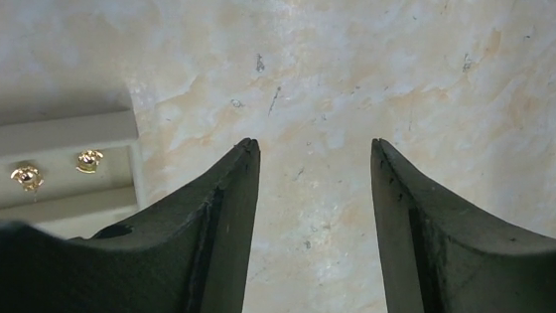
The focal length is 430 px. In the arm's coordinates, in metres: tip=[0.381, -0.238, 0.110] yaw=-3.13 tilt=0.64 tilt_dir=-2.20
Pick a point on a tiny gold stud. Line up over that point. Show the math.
Tiny gold stud: pixel (85, 168)
Where the gripper would land: (241, 70)
Error right in the image ≈ -0.081 m
Error up in the image ≈ -0.037 m
Image right, in the arm's axes = (cos(yaw), sin(yaw)) = (cos(-3.13), sin(-3.13)) = (-1.000, -0.012)
Image up, in the arm's axes = (-sin(yaw), cos(yaw)) = (0.012, -1.000)
Move = error right × image right + error up × image up = -0.081 × (-1.000, -0.012) + (-0.037) × (0.012, -1.000) = (0.081, 0.038) m
Goal = tip + move = (0.381, -0.238) + (0.081, 0.038) = (0.462, -0.200) m
Length of the move = √(0.081² + 0.038²) = 0.089 m
Lined up to begin with (within 0.02 m)? 0.089 ≥ 0.02, so no
